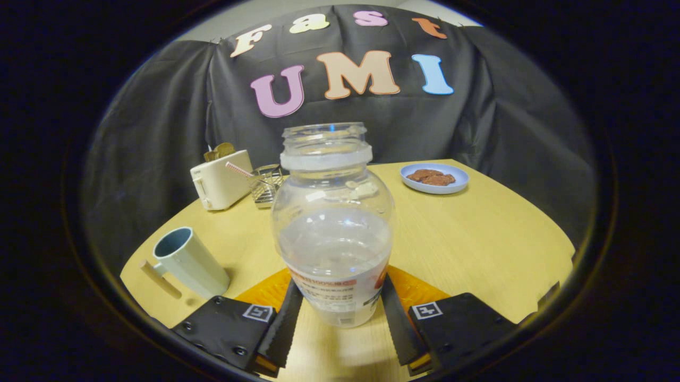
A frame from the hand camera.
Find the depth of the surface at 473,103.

The estimated depth of the surface at 473,103 from the camera is 51.3 centimeters.

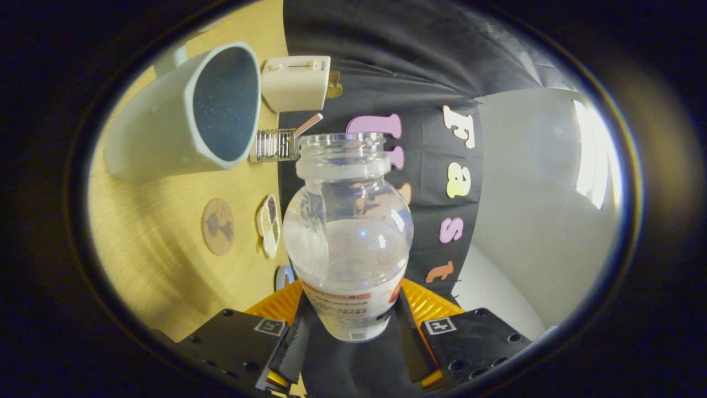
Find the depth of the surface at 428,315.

The estimated depth of the surface at 428,315 from the camera is 7.9 centimeters.

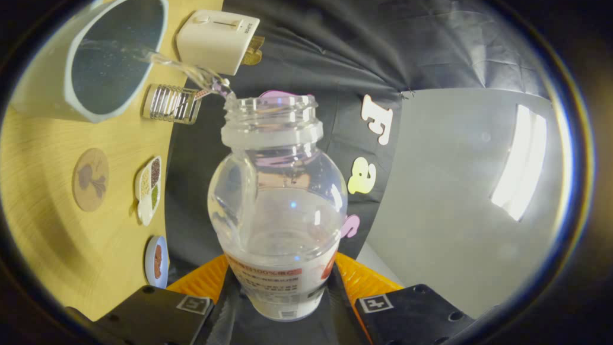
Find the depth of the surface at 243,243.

The estimated depth of the surface at 243,243 from the camera is 7.4 centimeters.

